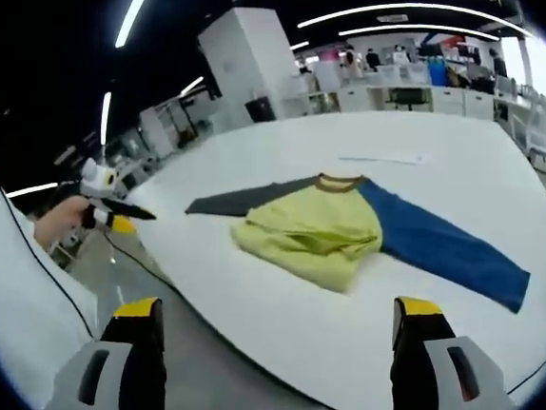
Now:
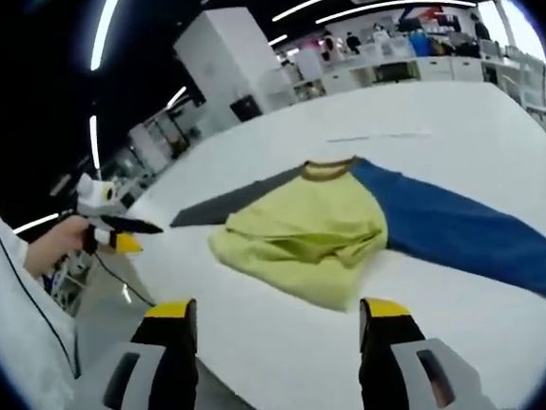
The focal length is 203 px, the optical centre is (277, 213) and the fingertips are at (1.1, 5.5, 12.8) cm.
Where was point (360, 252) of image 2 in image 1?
[360, 251]
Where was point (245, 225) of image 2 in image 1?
[265, 220]
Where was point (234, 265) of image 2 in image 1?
[254, 252]
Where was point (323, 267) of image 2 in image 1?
[331, 259]
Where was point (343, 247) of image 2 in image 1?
[348, 246]
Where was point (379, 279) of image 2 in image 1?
[373, 273]
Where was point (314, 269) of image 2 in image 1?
[323, 260]
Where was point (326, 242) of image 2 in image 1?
[335, 240]
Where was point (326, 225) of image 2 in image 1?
[335, 228]
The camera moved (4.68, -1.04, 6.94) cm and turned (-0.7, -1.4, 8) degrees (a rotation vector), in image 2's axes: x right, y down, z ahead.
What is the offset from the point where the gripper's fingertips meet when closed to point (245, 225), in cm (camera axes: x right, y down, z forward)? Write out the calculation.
In image 1: (265, 220)
Lens distortion: small
With the camera's turn undone = (265, 220) rotated by (0.7, 1.4, -8) degrees = (271, 219)
Disparity in x = 271 - 245 = 26 px
Pixels from centre = 271 - 277 = -6 px
Depth = (focal length * move right - pixels from centre * move ahead) / disparity = (203 * 4.68 - (-6) * 6.94) / 26 = (950.04 - (-41.64)) / 26 = 991.68 / 26 = 38.1 cm
Right of the camera ~ -5.9 cm
Down from the camera ~ 2.4 cm
Offset = (right, down, depth) - fingertips = (-5.9, 2.4, 38.1) - (1.1, 5.5, 12.8) = (-7.0, -3.1, 25.3) cm
Would the fingertips close on that exact spot? no
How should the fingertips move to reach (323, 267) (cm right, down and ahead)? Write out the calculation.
In image 1: (331, 259)
Lens distortion: too large to triangulate
Estimated depth ~ 24.2 cm
Right of the camera ~ 5.8 cm
Down from the camera ~ 6.8 cm
Offset = (right, down, depth) - fingertips = (5.8, 6.8, 24.2) - (1.1, 5.5, 12.8) = (4.7, 1.3, 11.4) cm
Would the fingertips close on that exact spot? no
